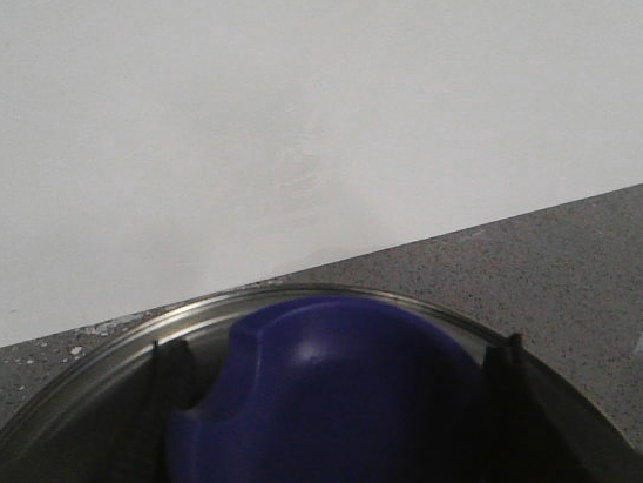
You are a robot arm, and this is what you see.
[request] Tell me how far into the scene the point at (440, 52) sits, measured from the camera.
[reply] 39.3 cm.
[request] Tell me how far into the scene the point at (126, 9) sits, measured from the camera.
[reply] 30.0 cm.
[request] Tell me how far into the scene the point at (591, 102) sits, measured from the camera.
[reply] 47.7 cm.
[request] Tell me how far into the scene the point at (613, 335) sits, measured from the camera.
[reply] 40.1 cm.
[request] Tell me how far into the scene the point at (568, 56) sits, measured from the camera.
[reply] 43.9 cm.
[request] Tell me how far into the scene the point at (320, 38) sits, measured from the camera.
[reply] 35.2 cm.
